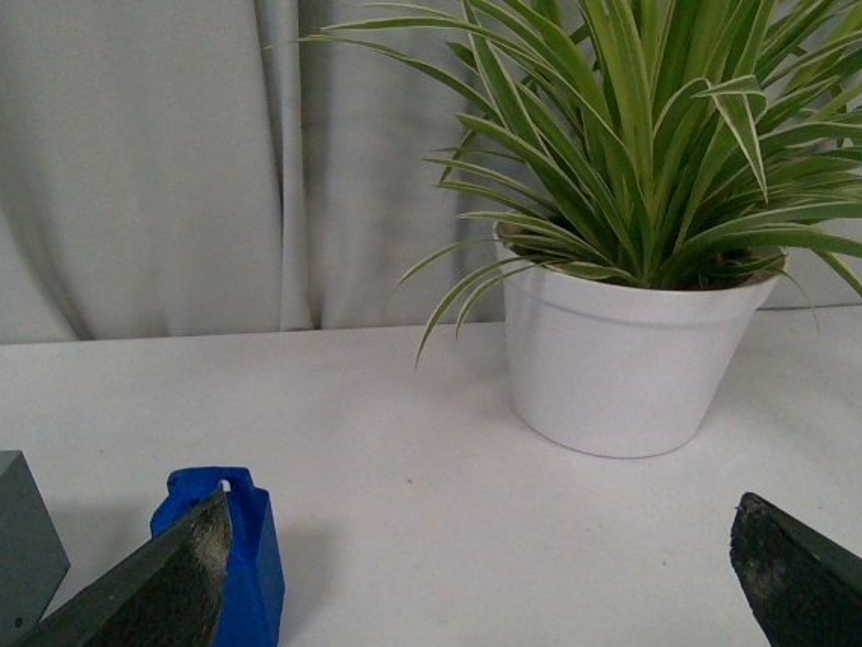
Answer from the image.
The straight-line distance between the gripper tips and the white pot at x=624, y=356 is 28.6 cm.
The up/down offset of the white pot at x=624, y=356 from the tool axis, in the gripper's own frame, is 10.3 cm down.
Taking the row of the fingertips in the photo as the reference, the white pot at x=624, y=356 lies above it.
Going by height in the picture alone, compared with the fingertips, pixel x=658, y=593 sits lower.
